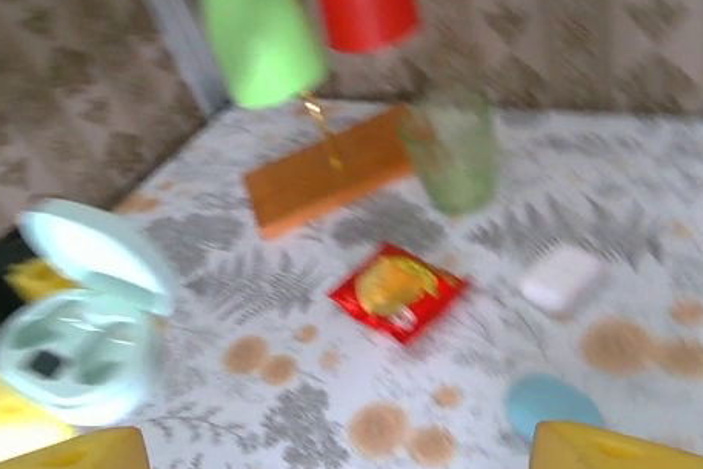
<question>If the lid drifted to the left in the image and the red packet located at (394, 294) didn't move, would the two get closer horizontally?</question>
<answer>no</answer>
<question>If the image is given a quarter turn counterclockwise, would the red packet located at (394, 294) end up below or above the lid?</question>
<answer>above</answer>
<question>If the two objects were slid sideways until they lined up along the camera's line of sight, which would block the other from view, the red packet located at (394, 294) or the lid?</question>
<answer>the lid</answer>
